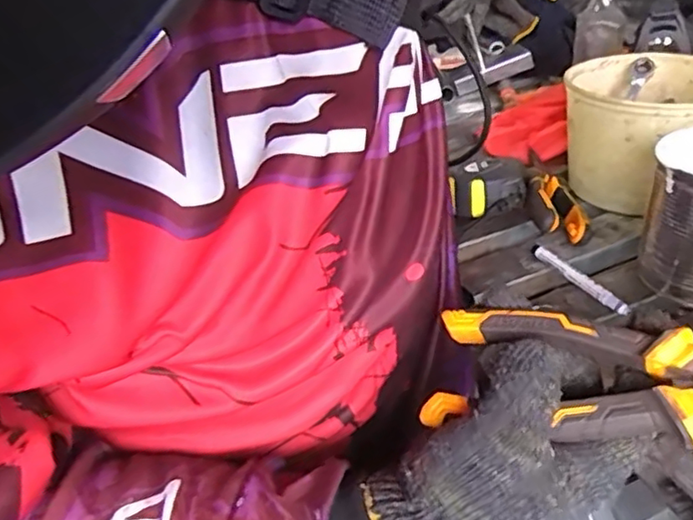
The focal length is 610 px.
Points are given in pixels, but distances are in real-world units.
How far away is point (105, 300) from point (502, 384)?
0.168 m

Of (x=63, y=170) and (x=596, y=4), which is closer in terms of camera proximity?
(x=63, y=170)

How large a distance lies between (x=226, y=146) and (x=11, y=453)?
0.173 m

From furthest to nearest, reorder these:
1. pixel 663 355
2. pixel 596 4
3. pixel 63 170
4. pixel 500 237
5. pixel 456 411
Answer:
pixel 596 4
pixel 500 237
pixel 456 411
pixel 663 355
pixel 63 170

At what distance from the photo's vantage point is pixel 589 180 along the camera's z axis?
596mm

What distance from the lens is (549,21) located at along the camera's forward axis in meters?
0.993

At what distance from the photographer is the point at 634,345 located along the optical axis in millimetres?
274

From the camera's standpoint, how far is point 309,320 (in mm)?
310

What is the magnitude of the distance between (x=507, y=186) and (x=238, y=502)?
0.392 metres

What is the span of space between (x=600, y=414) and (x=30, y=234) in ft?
0.777

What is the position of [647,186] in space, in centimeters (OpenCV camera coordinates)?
(27.7, -6.8, 54.5)

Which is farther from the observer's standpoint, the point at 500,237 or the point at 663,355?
the point at 500,237

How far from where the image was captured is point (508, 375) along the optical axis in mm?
271

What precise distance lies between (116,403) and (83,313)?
0.337 feet

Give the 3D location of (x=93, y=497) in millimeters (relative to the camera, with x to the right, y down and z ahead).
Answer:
(-123, 116, 306)

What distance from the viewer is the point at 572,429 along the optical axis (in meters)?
0.269

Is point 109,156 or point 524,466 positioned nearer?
point 109,156

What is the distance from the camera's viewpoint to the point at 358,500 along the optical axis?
0.957 ft

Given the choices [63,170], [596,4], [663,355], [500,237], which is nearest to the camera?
[63,170]

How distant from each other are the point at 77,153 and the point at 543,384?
0.204m

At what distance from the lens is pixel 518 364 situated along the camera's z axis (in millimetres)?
275

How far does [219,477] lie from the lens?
0.326 meters

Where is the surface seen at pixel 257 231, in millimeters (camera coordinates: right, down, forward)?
(-39, -13, 272)
